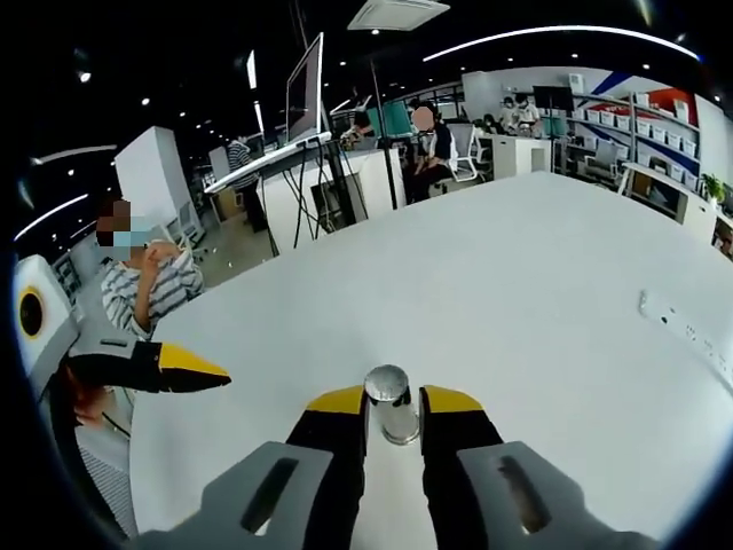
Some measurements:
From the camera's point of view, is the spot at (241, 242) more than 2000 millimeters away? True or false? True.
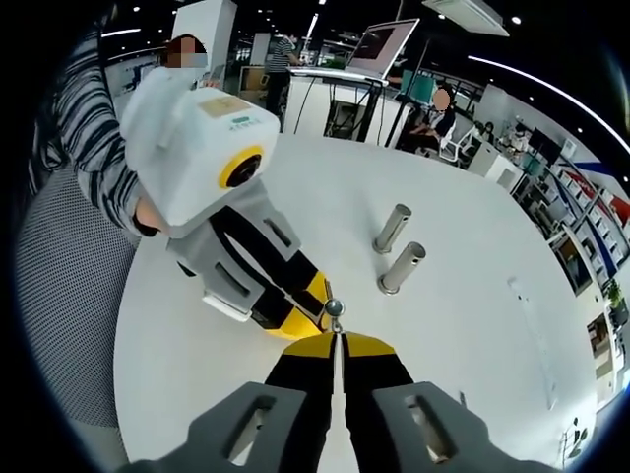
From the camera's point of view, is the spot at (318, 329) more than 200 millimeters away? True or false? False.
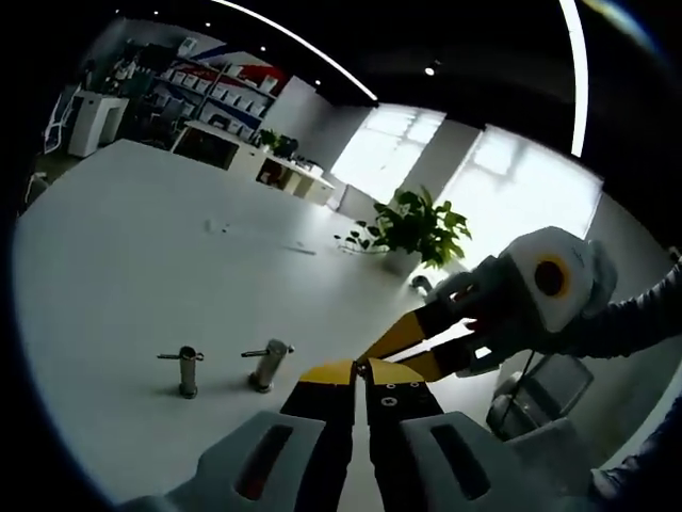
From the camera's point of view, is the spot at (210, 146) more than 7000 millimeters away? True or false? False.
